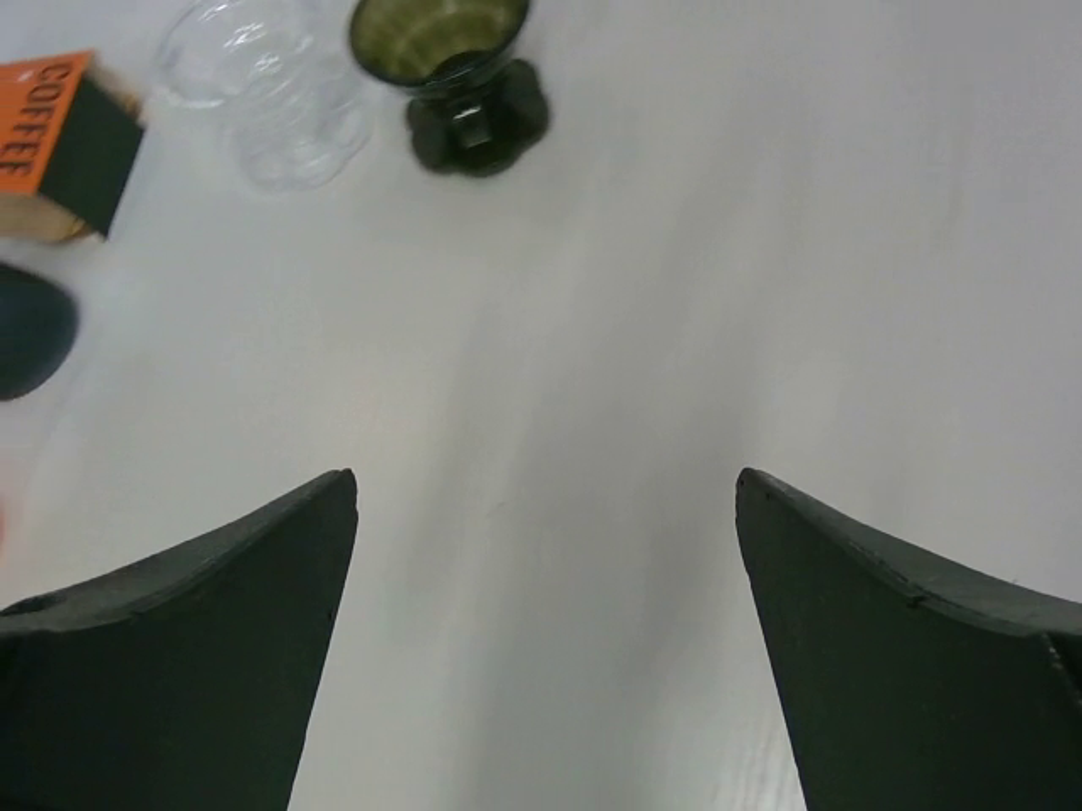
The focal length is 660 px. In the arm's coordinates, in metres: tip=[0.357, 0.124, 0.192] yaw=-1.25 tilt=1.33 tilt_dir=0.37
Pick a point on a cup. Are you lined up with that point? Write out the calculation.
Cup: pixel (479, 108)
Where the gripper would land if lowered straight down: (623, 602)
Offset right in the picture ≈ -0.059 m
Offset up in the picture ≈ 0.255 m
Picture right, in the arm's axes = (cos(yaw), sin(yaw)) = (cos(-1.25), sin(-1.25)) = (0.315, -0.949)
Picture up, in the arm's axes = (-sin(yaw), cos(yaw)) = (0.949, 0.315)
Move = offset right × picture right + offset up × picture up = -0.059 × (0.315, -0.949) + 0.255 × (0.949, 0.315) = (0.223, 0.136) m
New position = tip + move = (0.357, 0.124) + (0.223, 0.136) = (0.580, 0.260) m
Length of the move = √(0.223² + 0.136²) = 0.261 m
Lined up (within 0.02 m)? 0.261 ≥ 0.02, so no
